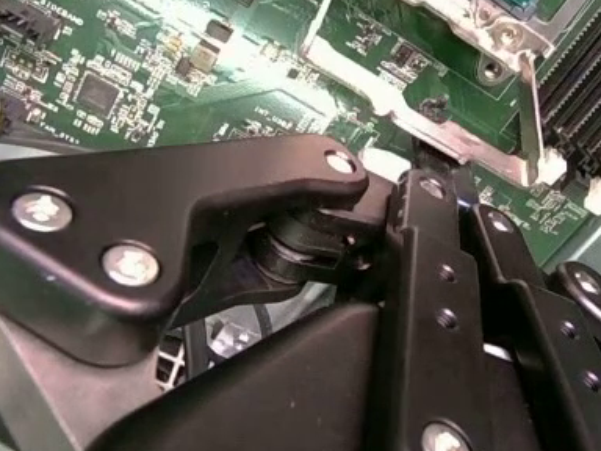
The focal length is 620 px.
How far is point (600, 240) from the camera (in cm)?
21.3
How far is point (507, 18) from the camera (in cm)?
18.0
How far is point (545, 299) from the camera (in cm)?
10.4
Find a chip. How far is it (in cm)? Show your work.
Position in the image: (97, 96)
Opposite edges: (80, 86), (115, 104)
Size in pixels = √((115 − 80)² + (104 − 86)²) = 39 px
Actual size ≈ 1.2 cm
Distance from the camera = focal length × actual size ÷ size in pixels = 620 × 1.2 ÷ 39 = 19.1 cm
